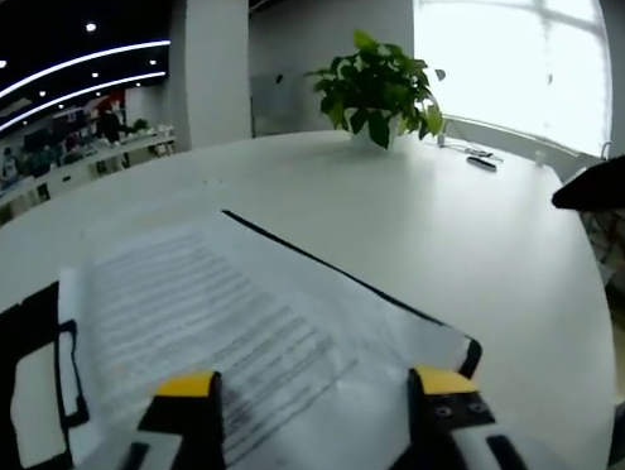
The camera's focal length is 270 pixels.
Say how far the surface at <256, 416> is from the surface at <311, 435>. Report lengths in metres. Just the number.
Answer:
0.026
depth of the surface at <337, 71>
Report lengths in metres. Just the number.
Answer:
0.620
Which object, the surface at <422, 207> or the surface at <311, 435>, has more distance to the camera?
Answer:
surface at <422, 207>
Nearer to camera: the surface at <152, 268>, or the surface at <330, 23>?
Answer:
surface at <152, 268>
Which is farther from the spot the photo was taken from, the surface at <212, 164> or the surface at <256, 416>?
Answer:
surface at <212, 164>
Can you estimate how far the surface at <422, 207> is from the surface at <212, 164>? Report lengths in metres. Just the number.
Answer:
0.497
